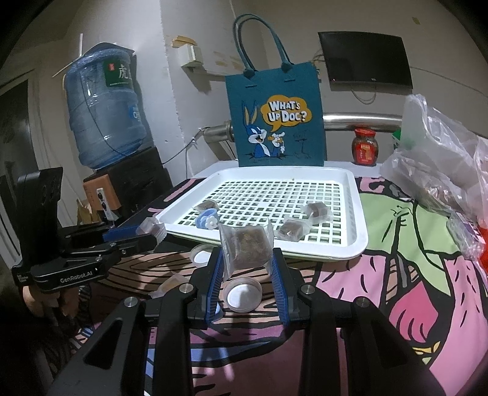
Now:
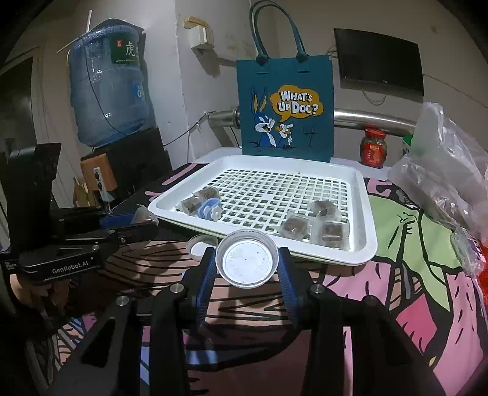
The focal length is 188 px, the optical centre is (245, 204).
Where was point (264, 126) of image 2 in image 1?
[257, 138]
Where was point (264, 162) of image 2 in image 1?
[259, 172]
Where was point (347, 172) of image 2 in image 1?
[338, 174]
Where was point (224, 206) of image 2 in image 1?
[223, 217]
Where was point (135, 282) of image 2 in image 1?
[141, 291]
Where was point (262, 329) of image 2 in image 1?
[262, 325]
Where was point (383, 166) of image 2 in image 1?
[376, 163]
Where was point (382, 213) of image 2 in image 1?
[375, 209]
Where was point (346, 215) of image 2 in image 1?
[339, 214]
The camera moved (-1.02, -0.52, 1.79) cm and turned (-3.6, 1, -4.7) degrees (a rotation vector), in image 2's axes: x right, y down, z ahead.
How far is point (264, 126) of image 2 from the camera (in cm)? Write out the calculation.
Match in image 1: (257, 138)
Lens distortion: too large to triangulate
Estimated depth ~ 49.4 cm
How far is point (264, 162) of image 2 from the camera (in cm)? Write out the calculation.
Match in image 1: (259, 172)
Lens distortion: small
With the camera's turn undone = (259, 172) rotated by (3.6, -1, 4.7) degrees = (259, 161)
Disparity in x = 259 - 264 = -5 px, too small to triangulate
Estimated depth ~ 41.0 cm
